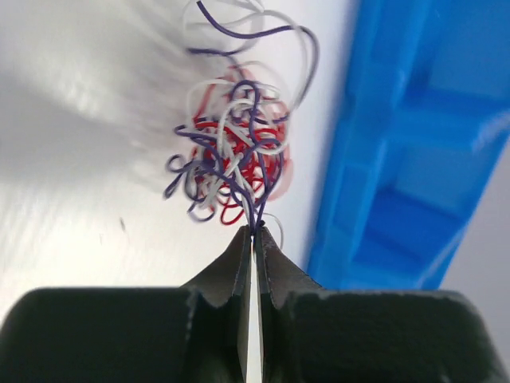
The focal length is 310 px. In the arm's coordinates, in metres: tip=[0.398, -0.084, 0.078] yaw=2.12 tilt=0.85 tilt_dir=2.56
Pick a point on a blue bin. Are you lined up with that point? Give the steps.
Blue bin: at (422, 131)
Where the gripper would land if lowered straight down: (198, 198)
Gap right in the picture ≈ 0.173 m
Gap up in the picture ≈ 0.008 m
Picture right, in the arm's axes = (cos(yaw), sin(yaw)) = (cos(2.12), sin(2.12)) = (-0.522, 0.853)
Picture up, in the arm's axes = (-sin(yaw), cos(yaw)) = (-0.853, -0.522)
Move = gap right * picture right + gap up * picture up = 0.173 * (-0.522, 0.853) + 0.008 * (-0.853, -0.522) = (-0.097, 0.143) m
New position = tip + move = (0.398, -0.084) + (-0.097, 0.143) = (0.301, 0.059) m
Length of the move = sqrt((-0.097)^2 + 0.143^2) = 0.173 m
Lined up (within 0.02 m)? 0.173 >= 0.02, so no
